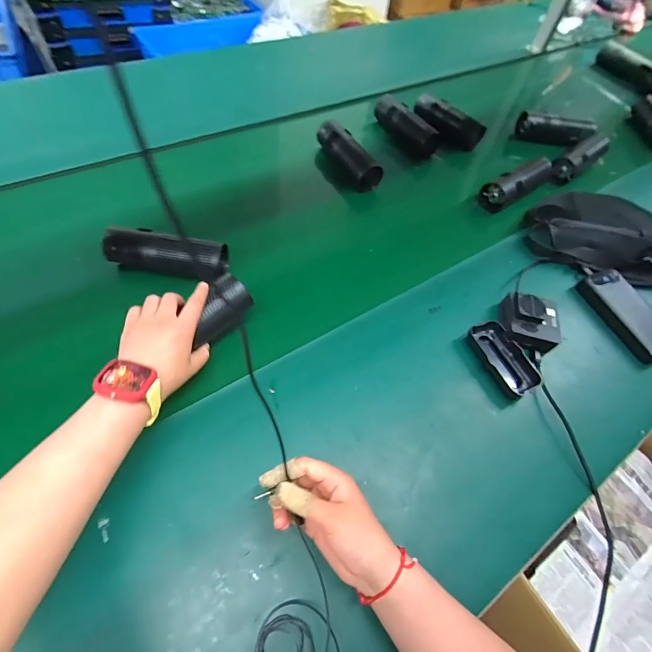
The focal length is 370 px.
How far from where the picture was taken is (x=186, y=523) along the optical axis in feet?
1.250

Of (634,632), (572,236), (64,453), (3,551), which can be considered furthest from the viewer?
(572,236)

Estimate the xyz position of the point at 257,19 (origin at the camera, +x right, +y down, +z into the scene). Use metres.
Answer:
(-0.294, -1.316, 1.574)

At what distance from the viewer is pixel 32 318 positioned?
2.308 feet

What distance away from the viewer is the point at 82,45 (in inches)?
54.01

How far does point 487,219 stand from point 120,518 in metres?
0.750

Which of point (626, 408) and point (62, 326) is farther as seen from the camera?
point (62, 326)

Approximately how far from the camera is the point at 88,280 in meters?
0.747

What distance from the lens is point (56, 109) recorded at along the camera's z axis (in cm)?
75.4

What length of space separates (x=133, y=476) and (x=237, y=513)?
4.63 inches

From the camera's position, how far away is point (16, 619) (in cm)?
22.8

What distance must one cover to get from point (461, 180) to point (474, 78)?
2.178ft

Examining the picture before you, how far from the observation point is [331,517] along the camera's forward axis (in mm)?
315

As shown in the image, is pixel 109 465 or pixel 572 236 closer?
pixel 109 465

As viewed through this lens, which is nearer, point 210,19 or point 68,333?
point 68,333

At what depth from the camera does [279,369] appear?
473 mm

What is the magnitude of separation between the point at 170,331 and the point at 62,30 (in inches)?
63.45

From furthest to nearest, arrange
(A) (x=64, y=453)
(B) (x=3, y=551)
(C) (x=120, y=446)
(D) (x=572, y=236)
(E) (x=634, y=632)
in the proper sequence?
(D) (x=572, y=236) → (E) (x=634, y=632) → (C) (x=120, y=446) → (A) (x=64, y=453) → (B) (x=3, y=551)

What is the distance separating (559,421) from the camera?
477 mm

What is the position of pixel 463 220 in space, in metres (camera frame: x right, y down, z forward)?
(0.274, -0.210, 0.731)

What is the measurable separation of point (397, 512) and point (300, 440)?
5.28 inches

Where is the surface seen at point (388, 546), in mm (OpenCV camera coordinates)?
(55, 194, 322)
